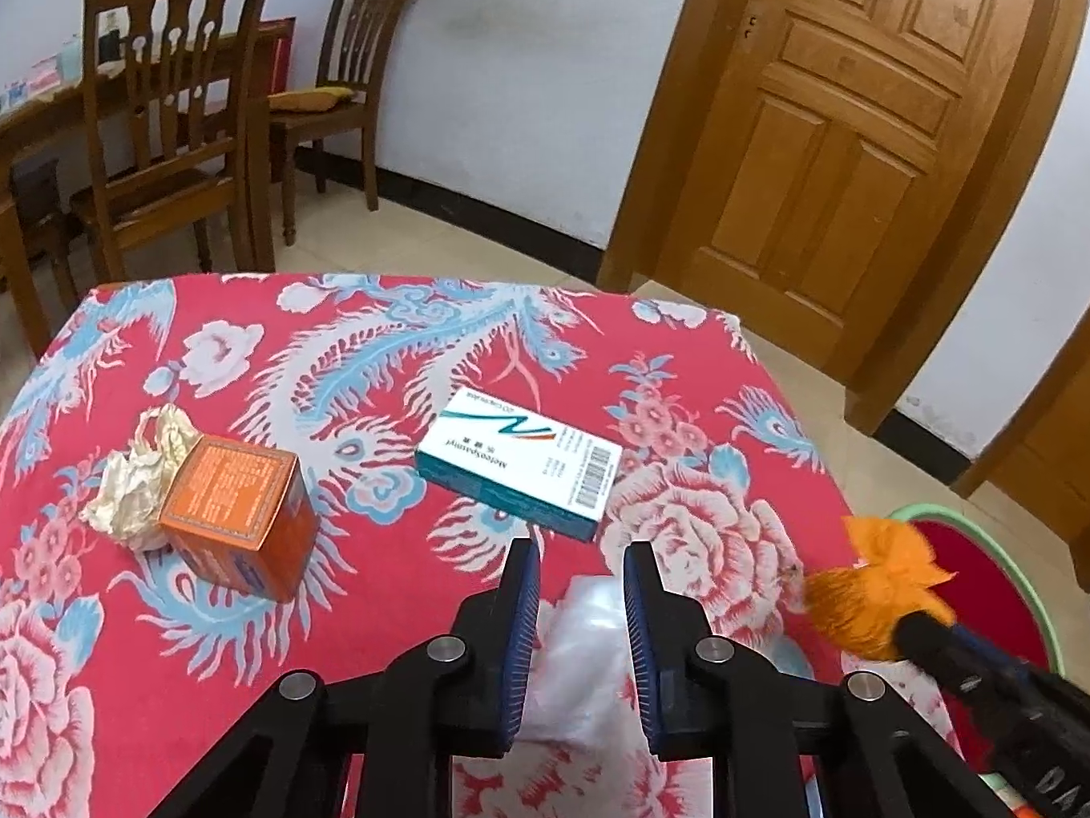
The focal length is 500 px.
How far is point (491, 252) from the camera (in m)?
1.547
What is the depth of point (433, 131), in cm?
144.1
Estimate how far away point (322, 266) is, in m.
1.294
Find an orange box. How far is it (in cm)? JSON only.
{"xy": [238, 516], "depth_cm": 14.0}
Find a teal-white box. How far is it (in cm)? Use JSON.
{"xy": [492, 451], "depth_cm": 22.5}
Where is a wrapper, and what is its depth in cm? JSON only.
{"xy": [171, 432], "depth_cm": 15.5}
